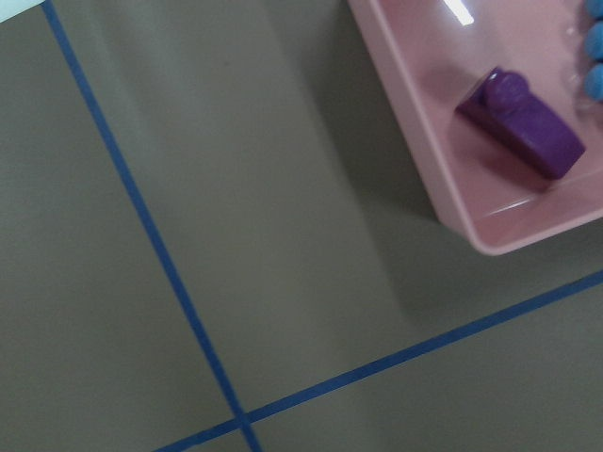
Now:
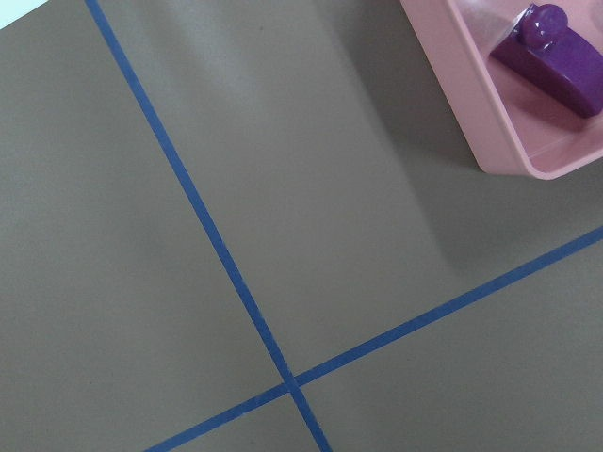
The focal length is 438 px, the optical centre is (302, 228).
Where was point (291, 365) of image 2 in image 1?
[243, 402]
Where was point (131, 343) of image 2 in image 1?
[85, 371]
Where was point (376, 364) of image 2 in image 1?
[326, 406]
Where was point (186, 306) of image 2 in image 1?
[141, 339]
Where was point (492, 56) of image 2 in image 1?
[458, 110]
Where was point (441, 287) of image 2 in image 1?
[394, 335]
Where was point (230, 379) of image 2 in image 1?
[182, 413]
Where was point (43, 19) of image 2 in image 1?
[6, 39]
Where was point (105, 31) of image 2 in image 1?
[68, 56]
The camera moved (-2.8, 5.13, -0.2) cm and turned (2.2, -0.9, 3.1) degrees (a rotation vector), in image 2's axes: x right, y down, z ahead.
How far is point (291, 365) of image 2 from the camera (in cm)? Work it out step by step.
In image 1: (243, 402)
Lens distortion: small
With the camera's turn undone = (243, 402) rotated by (-2.2, 0.9, -3.1) degrees = (259, 424)
Parallax in y = 424 - 365 = 59 px
Pixels from centre = 424 - 228 = 196 px
Depth = (focal length · move down - pixels from centre · move ahead) / parallax = (438 · 5.13 - 196 · (-0.2)) / 59 = (2246.94 - (-39.2)) / 59 = 2286.14 / 59 = 38.7 cm
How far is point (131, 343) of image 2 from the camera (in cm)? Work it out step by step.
In image 1: (85, 371)
Lens distortion: small
With the camera's turn undone = (85, 371) rotated by (-2.2, 0.9, -3.1) degrees = (99, 400)
Parallax in y = 400 - 343 = 57 px
Pixels from centre = 400 - 228 = 172 px
Depth = (focal length · move down - pixels from centre · move ahead) / parallax = (438 · 5.13 - 172 · (-0.2)) / 57 = (2246.94 - (-34.4)) / 57 = 2281.34 / 57 = 40.0 cm
